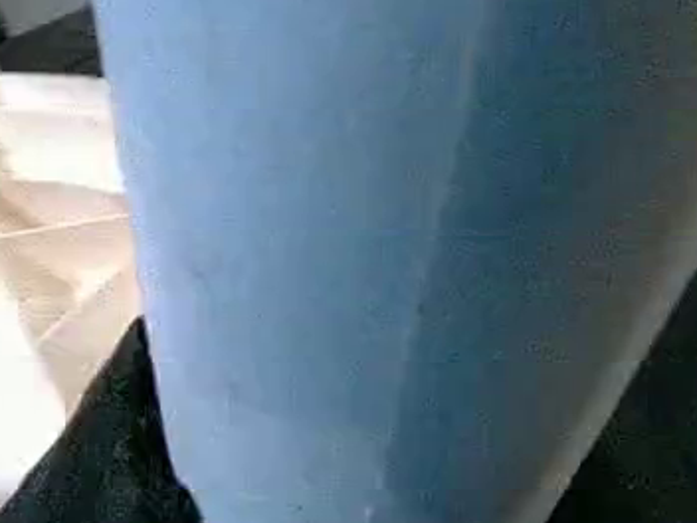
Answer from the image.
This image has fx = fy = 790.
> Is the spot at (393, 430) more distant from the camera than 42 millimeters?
yes
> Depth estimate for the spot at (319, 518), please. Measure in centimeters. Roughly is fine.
7
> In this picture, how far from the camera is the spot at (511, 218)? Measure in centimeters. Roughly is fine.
5
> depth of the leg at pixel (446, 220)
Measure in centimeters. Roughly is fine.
5
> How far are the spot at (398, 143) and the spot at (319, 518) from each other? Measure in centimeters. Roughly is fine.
4
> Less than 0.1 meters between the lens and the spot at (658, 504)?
yes
